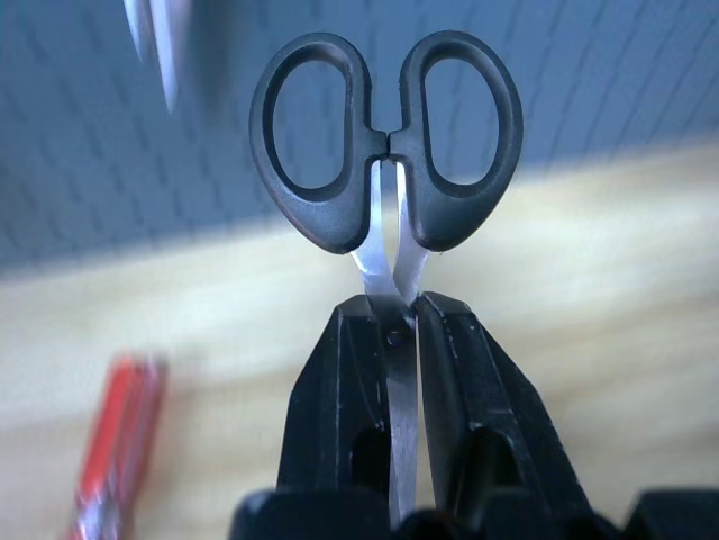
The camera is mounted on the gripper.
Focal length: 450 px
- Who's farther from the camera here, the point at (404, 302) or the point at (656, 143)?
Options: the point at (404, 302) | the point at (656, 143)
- the point at (656, 143)
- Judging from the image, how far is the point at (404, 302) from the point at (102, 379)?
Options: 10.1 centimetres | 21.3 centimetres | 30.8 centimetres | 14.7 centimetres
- 21.3 centimetres
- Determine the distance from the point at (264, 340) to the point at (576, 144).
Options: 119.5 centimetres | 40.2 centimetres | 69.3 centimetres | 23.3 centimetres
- 23.3 centimetres
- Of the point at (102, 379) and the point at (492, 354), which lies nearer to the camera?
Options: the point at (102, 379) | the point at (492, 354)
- the point at (492, 354)
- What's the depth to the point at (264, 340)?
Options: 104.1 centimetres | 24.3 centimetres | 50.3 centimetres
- 24.3 centimetres
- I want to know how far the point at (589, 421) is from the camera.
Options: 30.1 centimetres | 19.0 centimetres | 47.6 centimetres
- 19.0 centimetres
